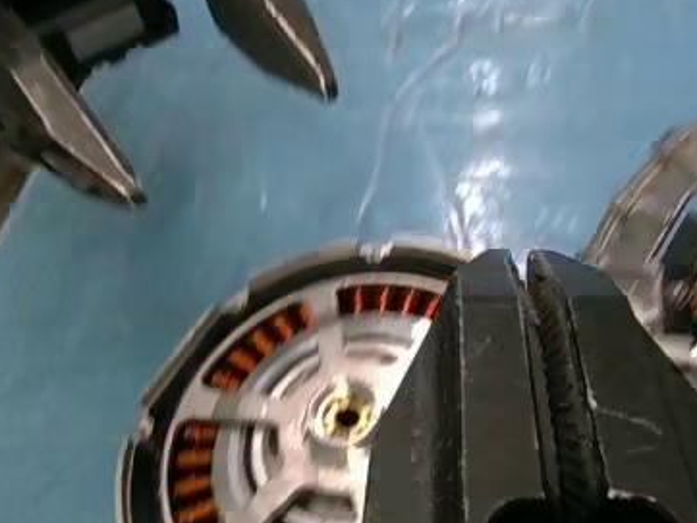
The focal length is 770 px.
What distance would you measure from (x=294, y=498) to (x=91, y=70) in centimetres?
11.8

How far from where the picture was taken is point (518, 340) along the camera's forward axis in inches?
2.97

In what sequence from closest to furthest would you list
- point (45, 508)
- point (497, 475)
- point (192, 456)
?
point (497, 475)
point (192, 456)
point (45, 508)

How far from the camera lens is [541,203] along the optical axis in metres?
0.23

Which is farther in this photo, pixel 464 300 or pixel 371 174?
pixel 371 174

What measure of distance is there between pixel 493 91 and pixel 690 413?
216mm

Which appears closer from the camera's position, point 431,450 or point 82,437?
point 431,450

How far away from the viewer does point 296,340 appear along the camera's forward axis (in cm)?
18.1

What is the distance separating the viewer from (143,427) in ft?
0.56

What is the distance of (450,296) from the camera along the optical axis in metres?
0.09

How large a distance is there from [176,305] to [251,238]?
0.03 metres

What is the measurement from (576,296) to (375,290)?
4.15 inches

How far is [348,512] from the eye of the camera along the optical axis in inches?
6.19

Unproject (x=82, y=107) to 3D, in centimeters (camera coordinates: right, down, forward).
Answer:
(-5.0, -2.9, 14.7)

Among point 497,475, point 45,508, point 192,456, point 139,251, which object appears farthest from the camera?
point 139,251

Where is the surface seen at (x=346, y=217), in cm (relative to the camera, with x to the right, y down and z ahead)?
(0.0, -1.4, 24.3)

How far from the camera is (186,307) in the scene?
0.762 feet

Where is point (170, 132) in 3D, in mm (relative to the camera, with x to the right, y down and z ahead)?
(-65, -48, 287)

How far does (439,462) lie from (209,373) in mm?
118

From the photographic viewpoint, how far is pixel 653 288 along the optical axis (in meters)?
0.15

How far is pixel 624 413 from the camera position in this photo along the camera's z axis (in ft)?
0.22
